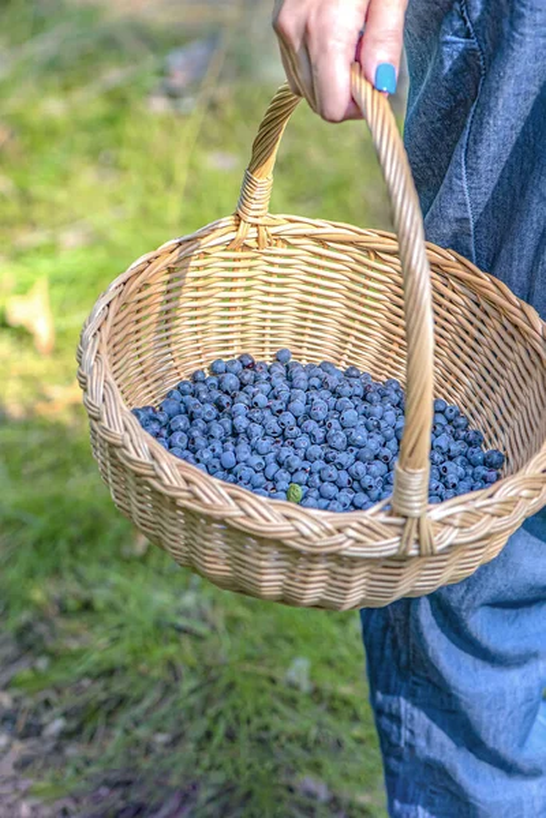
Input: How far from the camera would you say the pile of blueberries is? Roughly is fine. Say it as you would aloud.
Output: one thousand one hundred twenty-four millimetres
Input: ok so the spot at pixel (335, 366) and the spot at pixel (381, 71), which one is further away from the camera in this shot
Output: the spot at pixel (335, 366)
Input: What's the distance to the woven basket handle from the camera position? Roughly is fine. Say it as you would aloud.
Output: nine hundred one millimetres
